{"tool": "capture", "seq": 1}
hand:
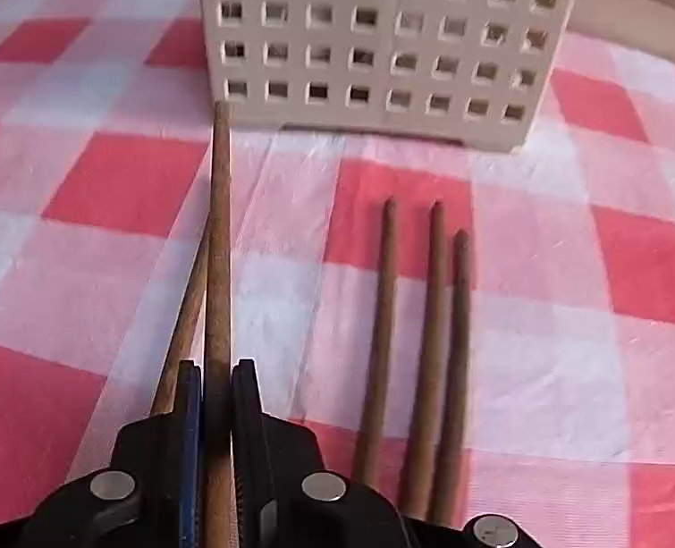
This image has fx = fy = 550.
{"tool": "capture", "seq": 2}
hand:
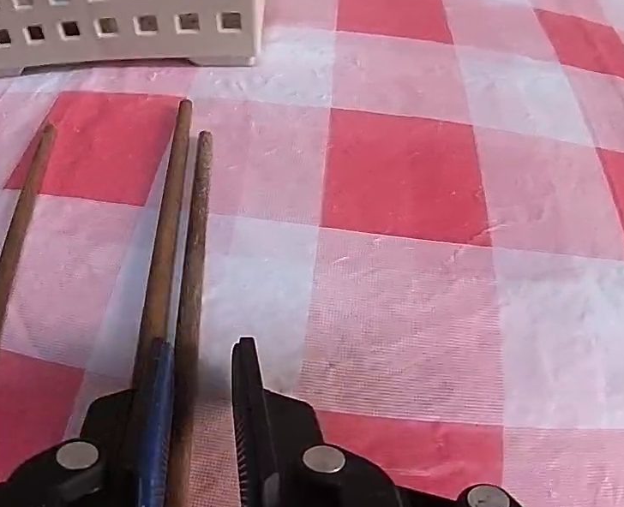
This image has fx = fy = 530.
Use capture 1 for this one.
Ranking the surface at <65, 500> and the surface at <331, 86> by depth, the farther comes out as the surface at <331, 86>.
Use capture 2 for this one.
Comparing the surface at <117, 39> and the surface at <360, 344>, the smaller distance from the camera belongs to the surface at <360, 344>.
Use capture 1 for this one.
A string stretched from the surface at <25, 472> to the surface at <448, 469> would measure 12.2cm.
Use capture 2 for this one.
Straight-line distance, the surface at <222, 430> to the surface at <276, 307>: 3.8cm.
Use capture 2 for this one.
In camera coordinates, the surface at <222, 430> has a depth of 12.5cm.
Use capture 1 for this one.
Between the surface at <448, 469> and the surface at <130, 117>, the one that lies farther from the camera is the surface at <130, 117>.
